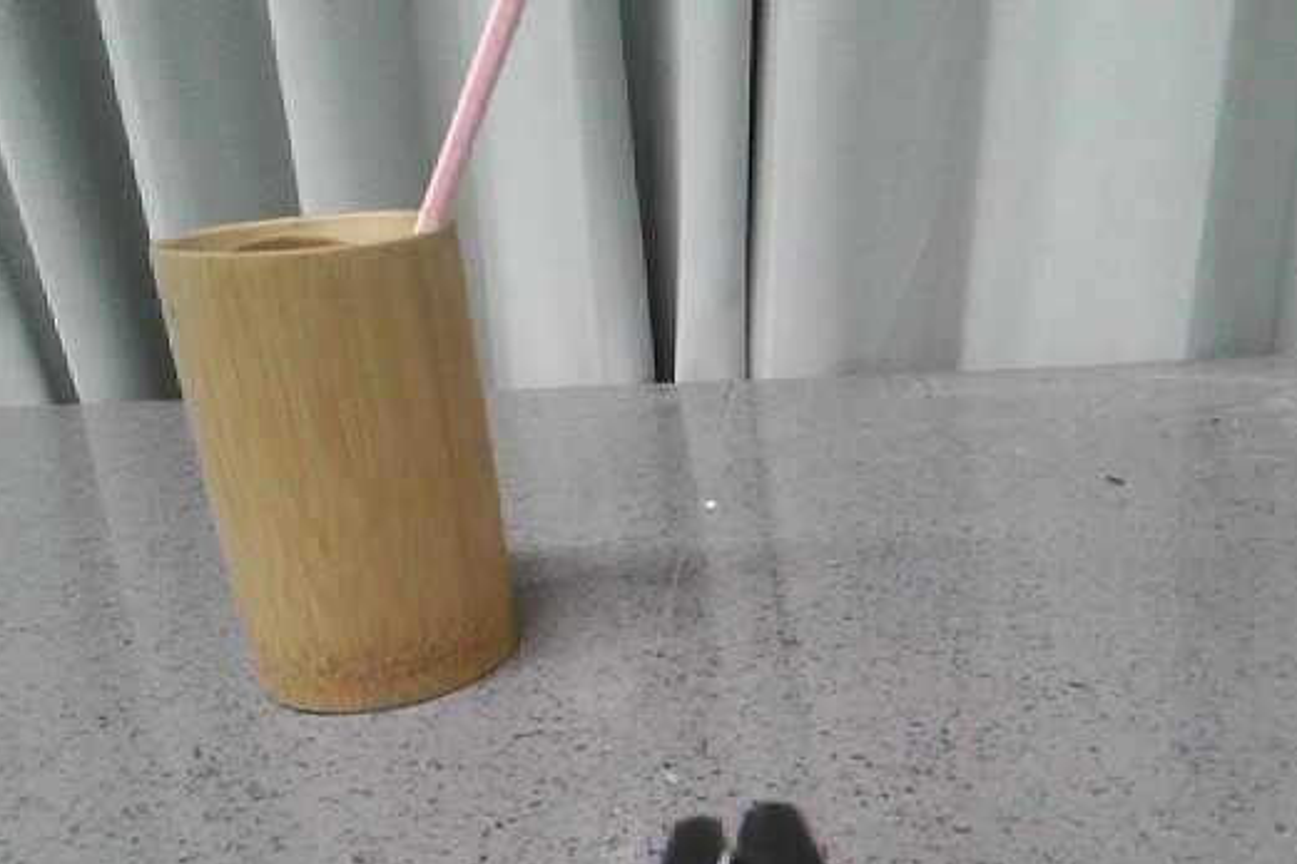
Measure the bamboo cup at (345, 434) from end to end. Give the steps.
True span ≈ 14.9 cm
Edge pixels: (296, 216), (407, 702)
Span in pixels = √((407 − 296)² + (702 − 216)²) = 499 px
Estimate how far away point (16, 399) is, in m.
0.715
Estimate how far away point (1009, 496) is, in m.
0.483
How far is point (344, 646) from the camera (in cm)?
33.8
